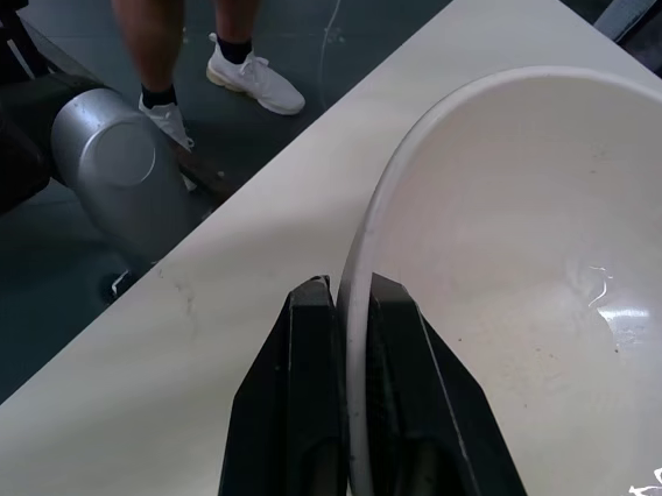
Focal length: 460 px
I'd like the distance from the camera to pixel (585, 154).
(A) 0.127 m
(B) 0.071 m
(C) 0.040 m
(D) 0.022 m
A
Estimate the camera's range to pixel (452, 390).
(A) 0.124 m
(B) 0.064 m
B
Distance of pixel (541, 195) from the lens?
(A) 0.134 m
(B) 0.063 m
(C) 0.029 m
(D) 0.287 m
A
